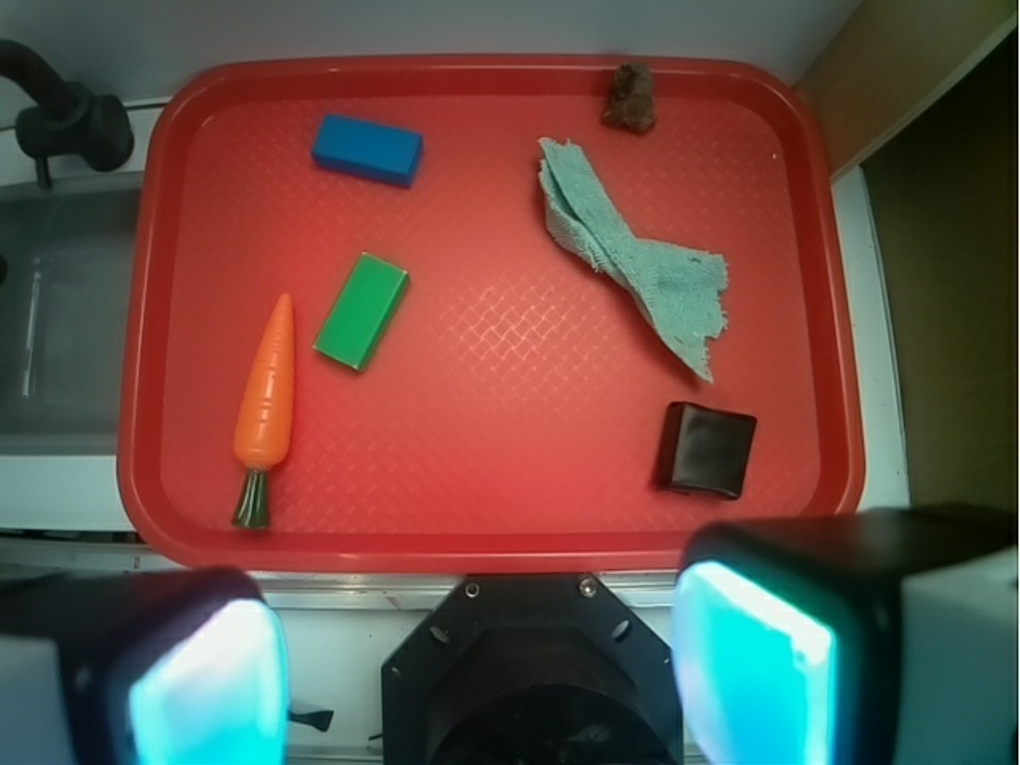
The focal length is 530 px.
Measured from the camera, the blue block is 13 inches away.
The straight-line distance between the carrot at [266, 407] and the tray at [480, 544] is 6 inches.
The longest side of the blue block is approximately 3 inches.
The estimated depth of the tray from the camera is 12 inches.
